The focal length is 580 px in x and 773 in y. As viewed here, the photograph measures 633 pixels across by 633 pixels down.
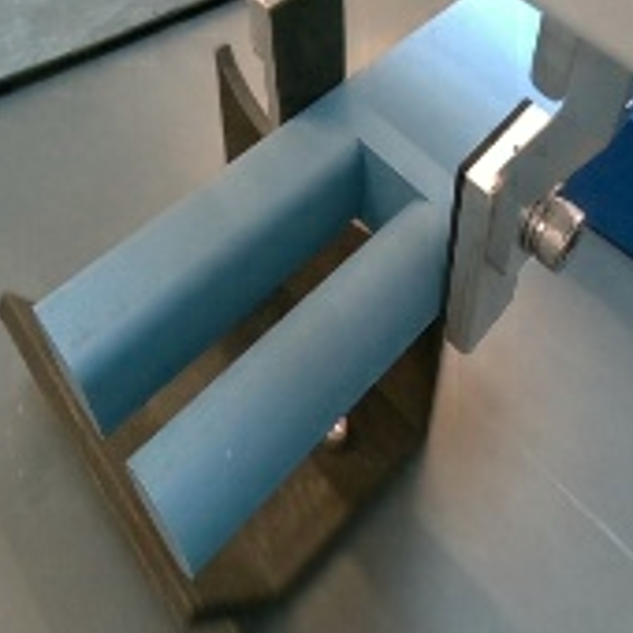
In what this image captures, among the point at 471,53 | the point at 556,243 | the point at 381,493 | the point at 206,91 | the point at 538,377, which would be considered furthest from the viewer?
the point at 206,91

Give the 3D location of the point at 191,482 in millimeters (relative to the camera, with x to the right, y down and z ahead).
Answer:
(-22, 22, 105)

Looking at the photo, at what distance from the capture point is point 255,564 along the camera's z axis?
0.189m

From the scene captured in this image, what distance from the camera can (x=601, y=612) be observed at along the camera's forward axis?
0.610ft

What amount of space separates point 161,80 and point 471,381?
0.793 feet

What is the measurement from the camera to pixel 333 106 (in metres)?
0.155

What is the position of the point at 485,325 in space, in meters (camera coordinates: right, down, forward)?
(0.040, 0.002, 0.133)

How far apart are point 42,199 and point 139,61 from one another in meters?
0.111

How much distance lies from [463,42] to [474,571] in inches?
5.08

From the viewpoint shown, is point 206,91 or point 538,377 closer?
point 538,377

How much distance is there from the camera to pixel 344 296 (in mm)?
124

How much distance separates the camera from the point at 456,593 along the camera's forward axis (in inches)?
7.50

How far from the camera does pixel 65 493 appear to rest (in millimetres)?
213

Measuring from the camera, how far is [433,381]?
203 mm

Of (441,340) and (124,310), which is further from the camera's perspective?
(441,340)

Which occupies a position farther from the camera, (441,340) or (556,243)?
(441,340)

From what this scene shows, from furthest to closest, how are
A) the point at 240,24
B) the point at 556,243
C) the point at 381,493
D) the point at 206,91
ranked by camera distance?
the point at 240,24 → the point at 206,91 → the point at 381,493 → the point at 556,243

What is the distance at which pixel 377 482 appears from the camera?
20.8 cm

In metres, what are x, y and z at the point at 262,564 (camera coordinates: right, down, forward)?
(-0.017, 0.061, 0.190)

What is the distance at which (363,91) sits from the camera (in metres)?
0.158

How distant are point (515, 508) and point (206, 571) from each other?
112 mm

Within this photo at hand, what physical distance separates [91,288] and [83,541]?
0.105 metres

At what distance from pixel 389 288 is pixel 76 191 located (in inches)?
9.12
